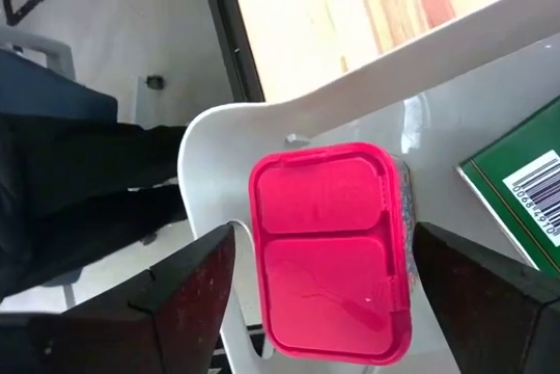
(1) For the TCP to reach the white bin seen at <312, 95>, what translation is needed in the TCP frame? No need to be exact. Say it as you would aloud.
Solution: Left: zero centimetres, up: four centimetres, forward: four centimetres.
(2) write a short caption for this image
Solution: A gripper's dark jaws on either side of a bright pink lidded container, above a white bin.
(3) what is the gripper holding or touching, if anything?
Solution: It looks to be holding a pink lidded container between its two jaws, though contact isn't fully clear from this angle.
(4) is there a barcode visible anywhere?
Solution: Yes, there's a barcode on the green box at the right.
